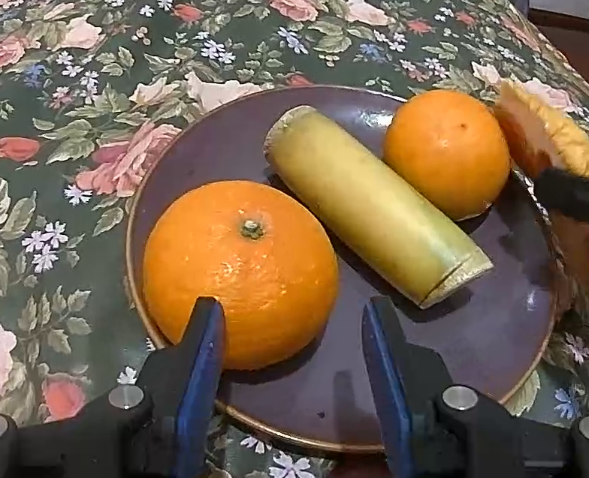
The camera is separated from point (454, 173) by 20 centimetres.
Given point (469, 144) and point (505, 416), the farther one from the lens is point (469, 144).
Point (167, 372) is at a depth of 9 centimetres.
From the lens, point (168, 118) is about 25 centimetres away.
